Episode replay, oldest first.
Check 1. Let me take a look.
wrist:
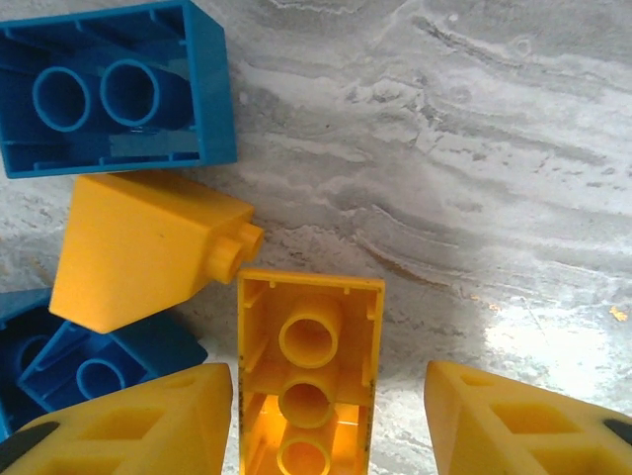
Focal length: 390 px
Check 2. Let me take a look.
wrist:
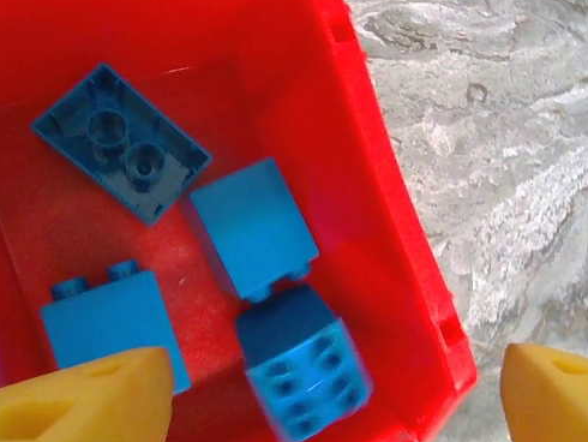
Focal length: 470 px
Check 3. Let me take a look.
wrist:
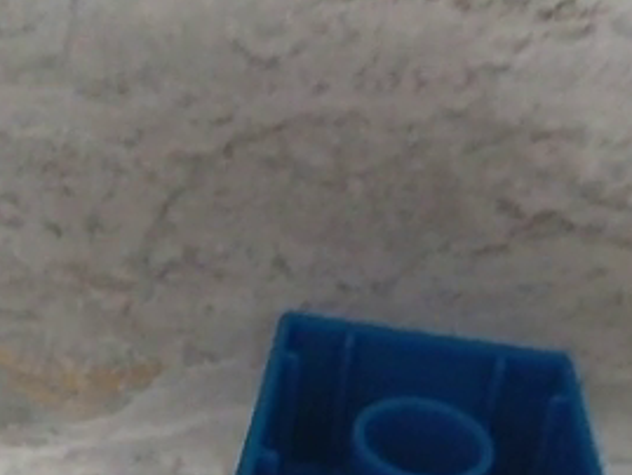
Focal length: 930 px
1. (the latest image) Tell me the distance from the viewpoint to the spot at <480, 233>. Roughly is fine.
approximately 9 centimeters
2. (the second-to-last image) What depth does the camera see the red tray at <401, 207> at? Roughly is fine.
approximately 13 centimeters
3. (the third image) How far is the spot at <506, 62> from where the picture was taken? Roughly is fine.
approximately 9 centimeters
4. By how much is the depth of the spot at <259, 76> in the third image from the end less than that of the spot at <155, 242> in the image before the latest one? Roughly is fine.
8 centimeters
